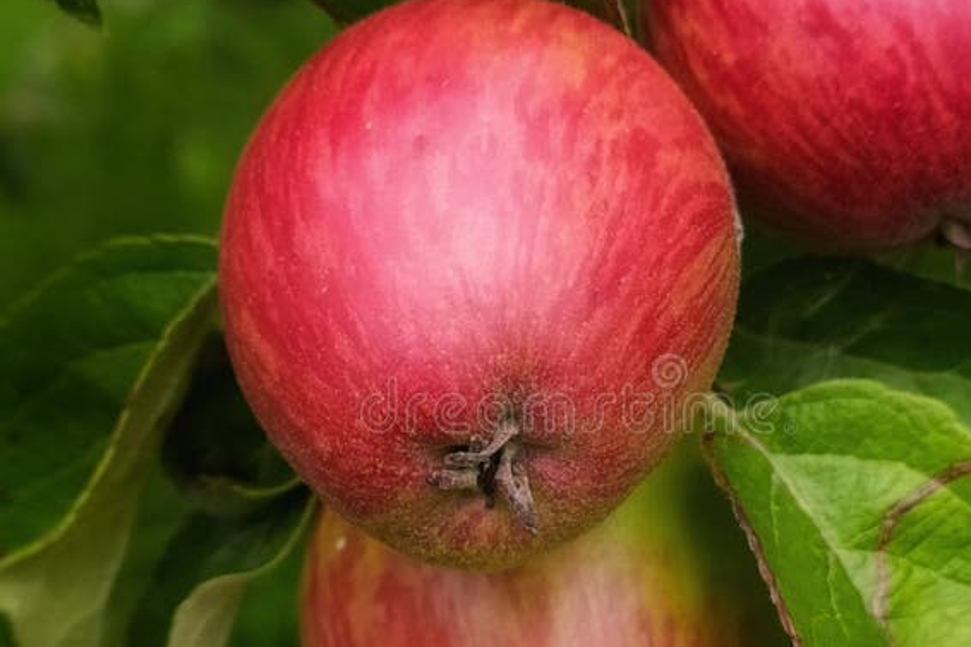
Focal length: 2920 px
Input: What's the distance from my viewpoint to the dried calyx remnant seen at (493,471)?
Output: It's roughly 35.2 centimeters from the lens.
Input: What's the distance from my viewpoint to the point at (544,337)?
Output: It's roughly 34.7 centimeters from the lens.
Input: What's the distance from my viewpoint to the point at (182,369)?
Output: It's roughly 42.0 centimeters from the lens.
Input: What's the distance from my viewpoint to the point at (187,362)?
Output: It's roughly 42.1 centimeters from the lens.
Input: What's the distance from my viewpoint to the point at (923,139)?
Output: It's roughly 39.2 centimeters from the lens.
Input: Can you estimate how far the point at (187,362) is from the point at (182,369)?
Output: Somewhere around 0.2 centimeters.
